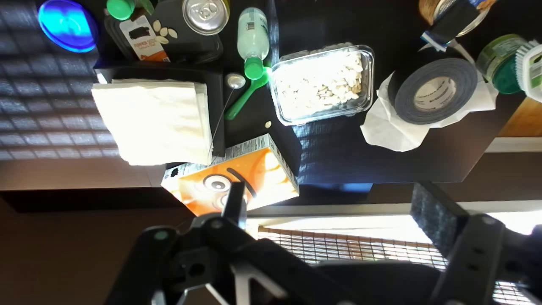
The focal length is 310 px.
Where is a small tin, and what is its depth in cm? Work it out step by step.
Location: (206, 13)
Opposite edges: (183, 17), (228, 17)
Size in pixels = 228 - 183 = 45 px
Physical size ≈ 5.5 cm
Distance = focal length · physical size / size in pixels = 310 · 5.5 / 45 = 37.9 cm
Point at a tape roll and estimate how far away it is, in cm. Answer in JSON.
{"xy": [433, 83], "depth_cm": 60.2}
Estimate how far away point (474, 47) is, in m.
0.587
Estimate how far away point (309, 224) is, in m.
1.473
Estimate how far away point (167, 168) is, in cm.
79.4
